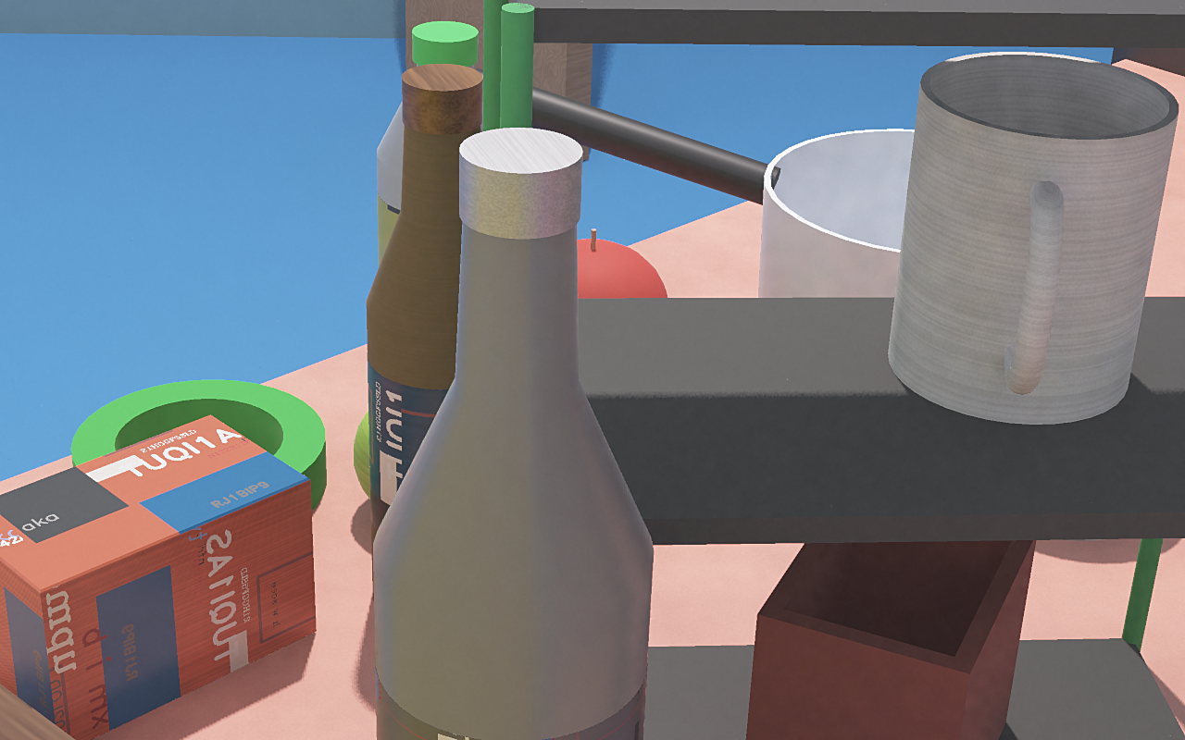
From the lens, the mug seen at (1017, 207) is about 607 millimeters away.
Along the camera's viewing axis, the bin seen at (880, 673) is 649 millimeters out.
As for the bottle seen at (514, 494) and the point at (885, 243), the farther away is the point at (885, 243).
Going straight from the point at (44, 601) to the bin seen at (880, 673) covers 296 millimeters.
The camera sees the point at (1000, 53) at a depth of 664 millimeters.
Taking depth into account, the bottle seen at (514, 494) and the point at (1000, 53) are 272 millimeters apart.
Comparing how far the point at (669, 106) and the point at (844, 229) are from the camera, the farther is the point at (669, 106).
